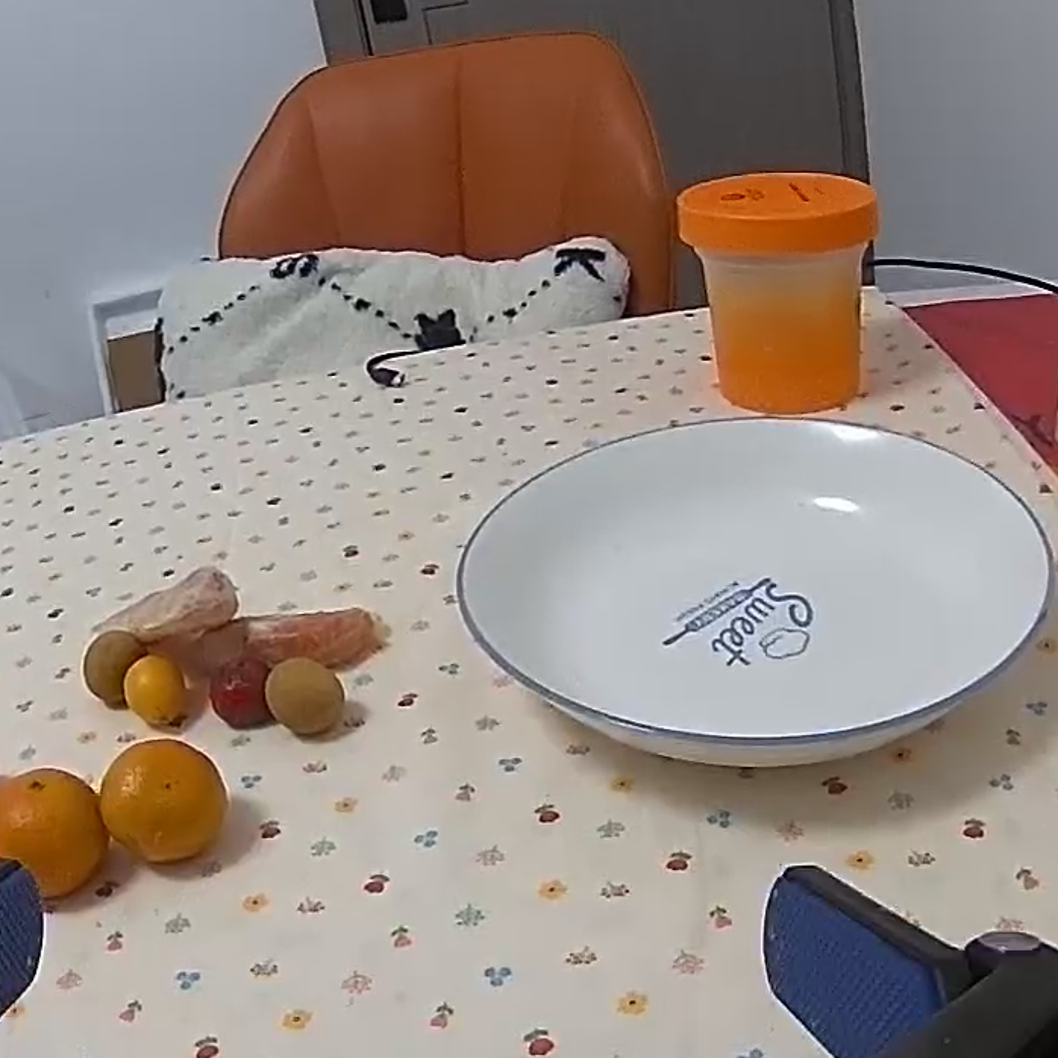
1. To move the view from the oranges over to the orange-lidded cup, should the camera pan right or left?
Right
2. If a flashlight at the orange-lidded cup were aimed straight at the oranges, which way across the photo would its beam point, left or right?
Left
3. By the rule that equal-sized things look smaller with distance, which of two equal-sized objects at these positions would seem largest, the orange-lidded cup or the oranges?
The oranges
